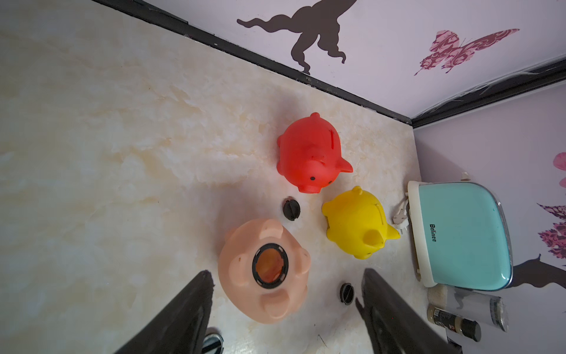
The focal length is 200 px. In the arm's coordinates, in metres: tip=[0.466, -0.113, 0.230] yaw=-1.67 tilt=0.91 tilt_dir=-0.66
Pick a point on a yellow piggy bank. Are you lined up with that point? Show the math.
Yellow piggy bank: at (360, 230)
Where the gripper would land if lowered vertically: (196, 246)
Error right in the image ~ 0.245 m
Error up in the image ~ 0.018 m
Image right, in the arm's axes = (cos(yaw), sin(yaw)) = (cos(-1.67), sin(-1.67)) = (-0.099, -0.995)
Image up, in the arm's axes = (-sin(yaw), cos(yaw)) = (0.995, -0.099)
Move = error right * image right + error up * image up = 0.245 * (-0.099, -0.995) + 0.018 * (0.995, -0.099) = (-0.006, -0.246) m
Goal = tip + move = (0.466, -0.113) + (-0.006, -0.246) = (0.460, -0.359) m
Distance to move = sqrt((-0.006)**2 + (-0.246)**2) = 0.246 m
Lined up (within 0.02 m)? 0.246 >= 0.02, so no
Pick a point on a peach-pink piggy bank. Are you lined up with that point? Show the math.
Peach-pink piggy bank: at (264, 262)
Where the gripper would land if lowered vertically: (196, 246)
Error right in the image ~ 0.057 m
Error up in the image ~ -0.012 m
Image right, in the arm's axes = (cos(yaw), sin(yaw)) = (cos(-1.67), sin(-1.67)) = (-0.099, -0.995)
Image up, in the arm's axes = (-sin(yaw), cos(yaw)) = (0.995, -0.099)
Move = error right * image right + error up * image up = 0.057 * (-0.099, -0.995) + (-0.012) * (0.995, -0.099) = (-0.018, -0.056) m
Goal = tip + move = (0.466, -0.113) + (-0.018, -0.056) = (0.448, -0.169) m
Distance to move = sqrt((-0.018)**2 + (-0.056)**2) = 0.059 m
Lined up (within 0.02 m)? 0.059 >= 0.02, so no
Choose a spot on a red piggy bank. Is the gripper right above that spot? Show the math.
Red piggy bank: at (311, 164)
Where the gripper would land if lowered vertically: (196, 246)
Error right in the image ~ 0.128 m
Error up in the image ~ 0.107 m
Image right, in the arm's axes = (cos(yaw), sin(yaw)) = (cos(-1.67), sin(-1.67)) = (-0.099, -0.995)
Image up, in the arm's axes = (-sin(yaw), cos(yaw)) = (0.995, -0.099)
Move = error right * image right + error up * image up = 0.128 * (-0.099, -0.995) + 0.107 * (0.995, -0.099) = (0.094, -0.138) m
Goal = tip + move = (0.466, -0.113) + (0.094, -0.138) = (0.560, -0.251) m
Distance to move = sqrt(0.094**2 + (-0.138)**2) = 0.167 m
Lined up (within 0.02 m)? 0.167 >= 0.02, so no
